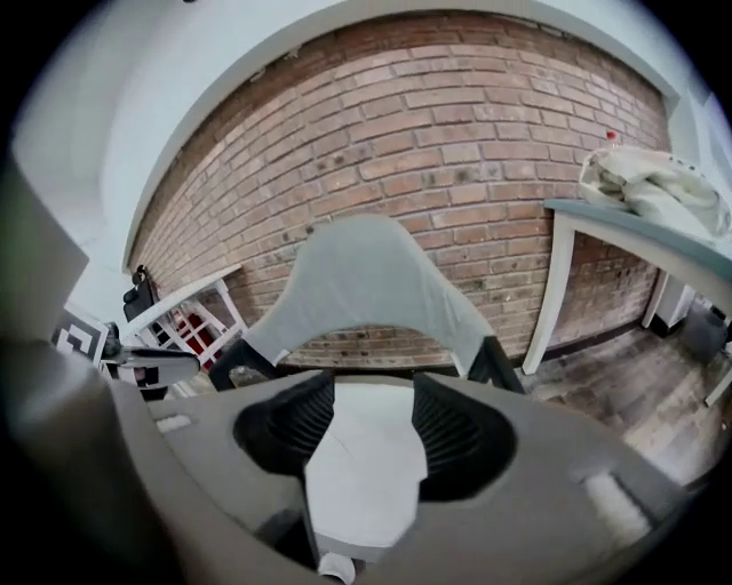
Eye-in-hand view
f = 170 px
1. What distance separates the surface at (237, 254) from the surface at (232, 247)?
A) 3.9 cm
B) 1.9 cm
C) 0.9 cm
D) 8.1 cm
A
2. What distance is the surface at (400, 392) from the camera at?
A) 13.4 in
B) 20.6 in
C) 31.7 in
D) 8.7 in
A
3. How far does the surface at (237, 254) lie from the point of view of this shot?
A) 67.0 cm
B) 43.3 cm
A
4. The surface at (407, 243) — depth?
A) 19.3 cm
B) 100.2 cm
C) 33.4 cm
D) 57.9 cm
C
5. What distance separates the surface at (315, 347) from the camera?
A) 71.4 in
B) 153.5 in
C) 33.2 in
C
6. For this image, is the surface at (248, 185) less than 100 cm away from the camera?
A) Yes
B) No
A
